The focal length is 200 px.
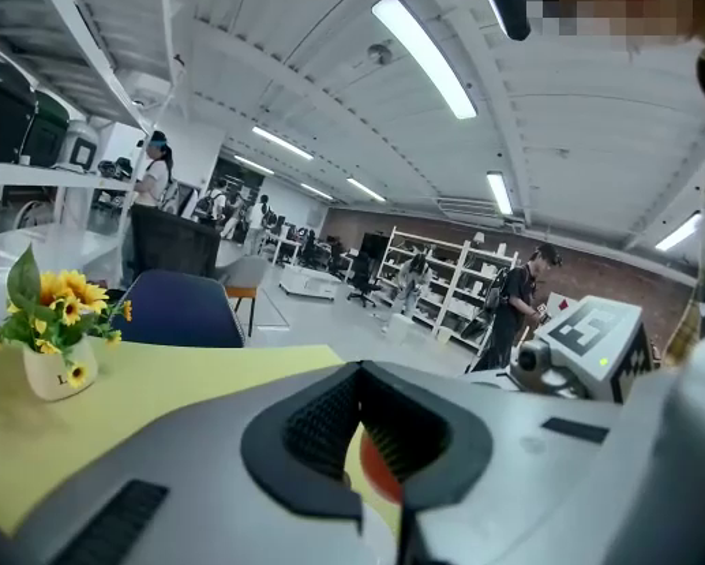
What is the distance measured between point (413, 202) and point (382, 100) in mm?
2784

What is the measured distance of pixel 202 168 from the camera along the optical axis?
3.764 m

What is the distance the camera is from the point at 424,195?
4.105 meters

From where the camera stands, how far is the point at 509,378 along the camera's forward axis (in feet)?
0.489

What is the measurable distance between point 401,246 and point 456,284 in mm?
1593

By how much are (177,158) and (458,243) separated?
21.293ft

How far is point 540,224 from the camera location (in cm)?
296.2

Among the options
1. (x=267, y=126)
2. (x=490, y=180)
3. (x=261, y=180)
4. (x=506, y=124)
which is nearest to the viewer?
(x=506, y=124)

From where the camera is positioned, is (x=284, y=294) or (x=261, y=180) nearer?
(x=284, y=294)

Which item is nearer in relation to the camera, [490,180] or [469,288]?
[490,180]

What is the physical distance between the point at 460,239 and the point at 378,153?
8.140ft

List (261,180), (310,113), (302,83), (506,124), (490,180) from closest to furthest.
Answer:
(506,124) → (302,83) → (490,180) → (310,113) → (261,180)

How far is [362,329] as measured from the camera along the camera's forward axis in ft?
9.903

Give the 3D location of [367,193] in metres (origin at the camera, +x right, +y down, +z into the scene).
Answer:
(0.357, -2.113, 4.590)

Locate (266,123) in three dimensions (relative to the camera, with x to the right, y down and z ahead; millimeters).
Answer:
(-1694, -3064, 3169)

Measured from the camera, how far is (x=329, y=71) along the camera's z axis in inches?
64.19

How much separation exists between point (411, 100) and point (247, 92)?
2.541 metres

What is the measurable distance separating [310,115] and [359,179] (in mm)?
1873

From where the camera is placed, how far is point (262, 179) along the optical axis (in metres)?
4.634

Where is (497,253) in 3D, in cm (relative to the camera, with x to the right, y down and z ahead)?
(266.7, -49.7, 332.6)

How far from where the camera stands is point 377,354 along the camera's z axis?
2422mm

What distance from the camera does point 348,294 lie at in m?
4.659

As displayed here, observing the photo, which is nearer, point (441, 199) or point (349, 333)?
point (349, 333)
